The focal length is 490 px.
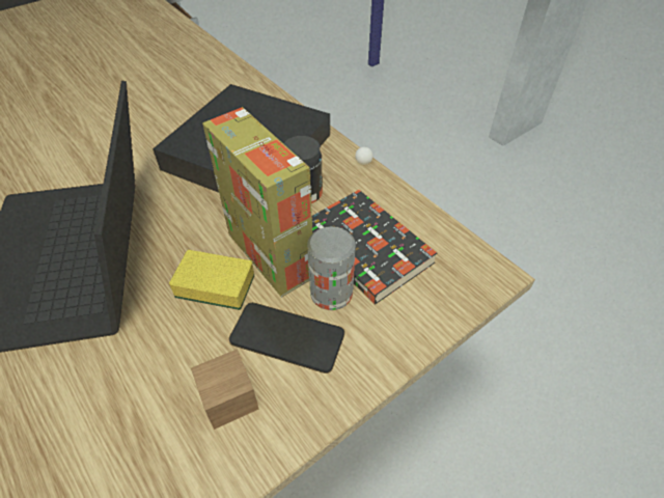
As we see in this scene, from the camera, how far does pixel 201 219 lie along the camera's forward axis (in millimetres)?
876

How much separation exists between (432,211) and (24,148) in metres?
0.827

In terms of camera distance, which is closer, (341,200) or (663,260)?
(341,200)

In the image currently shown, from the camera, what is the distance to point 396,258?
784 millimetres

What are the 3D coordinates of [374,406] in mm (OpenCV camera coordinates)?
(55, 207, 652)

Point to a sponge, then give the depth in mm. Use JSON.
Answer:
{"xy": [213, 279], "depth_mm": 742}

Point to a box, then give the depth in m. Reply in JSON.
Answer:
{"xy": [263, 197], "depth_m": 0.618}

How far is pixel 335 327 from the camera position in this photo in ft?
2.366

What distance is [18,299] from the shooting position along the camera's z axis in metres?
0.749

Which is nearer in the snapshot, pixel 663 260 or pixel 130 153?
pixel 130 153

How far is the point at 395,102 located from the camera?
8.157 feet

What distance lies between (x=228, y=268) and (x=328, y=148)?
0.374 meters

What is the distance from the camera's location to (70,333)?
2.330 ft

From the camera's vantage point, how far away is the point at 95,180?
0.944m

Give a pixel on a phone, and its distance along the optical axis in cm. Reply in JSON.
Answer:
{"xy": [287, 337], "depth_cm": 71.0}

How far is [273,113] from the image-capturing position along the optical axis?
99.4 cm

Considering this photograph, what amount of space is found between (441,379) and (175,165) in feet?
3.344

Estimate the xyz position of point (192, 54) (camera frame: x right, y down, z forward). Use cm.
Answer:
(-35.5, -49.5, 125.7)

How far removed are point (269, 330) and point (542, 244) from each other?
145.4 centimetres

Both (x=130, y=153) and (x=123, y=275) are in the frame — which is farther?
(x=130, y=153)

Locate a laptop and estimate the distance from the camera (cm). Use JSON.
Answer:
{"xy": [64, 253], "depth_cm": 80.8}
